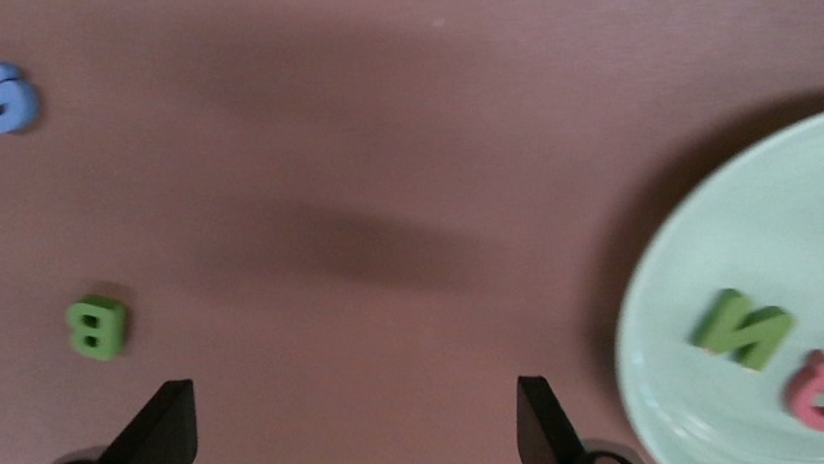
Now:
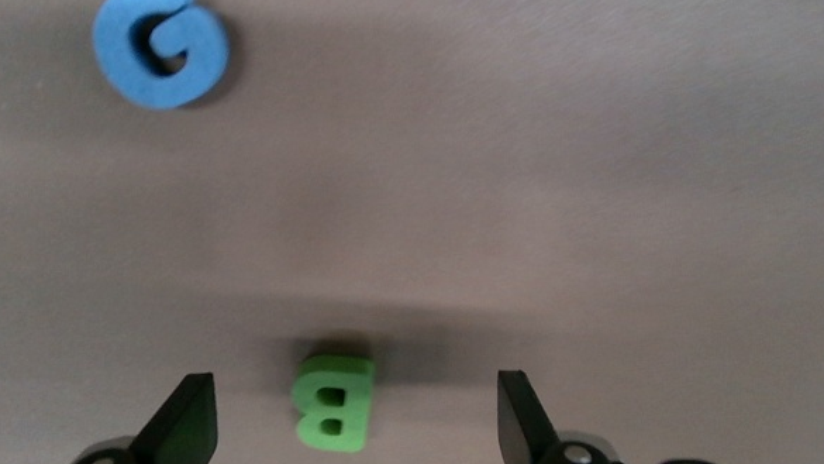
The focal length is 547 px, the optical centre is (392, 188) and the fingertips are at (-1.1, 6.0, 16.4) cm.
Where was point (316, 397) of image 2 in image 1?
[80, 320]
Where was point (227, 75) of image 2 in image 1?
[36, 117]
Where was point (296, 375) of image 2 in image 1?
[71, 304]
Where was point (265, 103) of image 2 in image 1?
[58, 135]
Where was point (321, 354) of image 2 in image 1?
[93, 295]
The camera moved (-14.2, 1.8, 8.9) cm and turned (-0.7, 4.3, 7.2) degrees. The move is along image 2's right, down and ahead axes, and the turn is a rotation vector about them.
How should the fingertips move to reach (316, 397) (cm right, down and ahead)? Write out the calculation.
Match in image 1: (80, 320)
Lens distortion: small
Without the rotation = (80, 320) rotated by (0.7, -4.3, -7.2) degrees = (44, 361)
Parallax in x = 44 - 316 = -272 px
Pixels from centre = 44 - 392 = -348 px
Depth = (focal length × move right - pixels from centre × move ahead) / parallax = (547 × (-14.2) - (-348) × 8.9) / (-272) = (-7767.4 - (-3097.2)) / (-272) = -4670.2 / (-272) = 17.2 cm
Right of the camera = (x - centre x) × depth / focal length = (316 - 392) × 17.2 / 547 = -2.4 cm
Down from the camera = (y - centre y) × depth / focal length = (397 - 188) × 17.2 / 547 = 6.6 cm
Offset = (right, down, depth) - fingertips = (-2.4, 6.6, 17.2) - (-1.1, 6.0, 16.4) = (-1.3, 0.6, 0.8) cm
Would closing now pinch that exact spot? maybe
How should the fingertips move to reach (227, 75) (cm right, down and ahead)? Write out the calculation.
Match in image 1: (36, 117)
Lens distortion: small
Without the rotation = (36, 117) rotated by (0.7, -4.3, -7.2) degrees = (-33, 157)
Parallax in x = -33 - 227 = -260 px
Pixels from centre = -33 - 392 = -425 px
Depth = (focal length × move right - pixels from centre × move ahead) / parallax = (547 × (-14.2) - (-425) × 8.9) / (-260) = (-7767.4 - (-3782.5)) / (-260) = -3984.9 / (-260) = 15.3 cm
Right of the camera = (x - centre x) × depth / focal length = (227 - 392) × 15.3 / 547 = -4.6 cm
Down from the camera = (y - centre y) × depth / focal length = (75 - 188) × 15.3 / 547 = -3.2 cm
Offset = (right, down, depth) - fingertips = (-4.6, -3.2, 15.3) - (-1.1, 6.0, 16.4) = (-3.5, -9.2, -1.1) cm
Would closing now pinch that exact spot? no
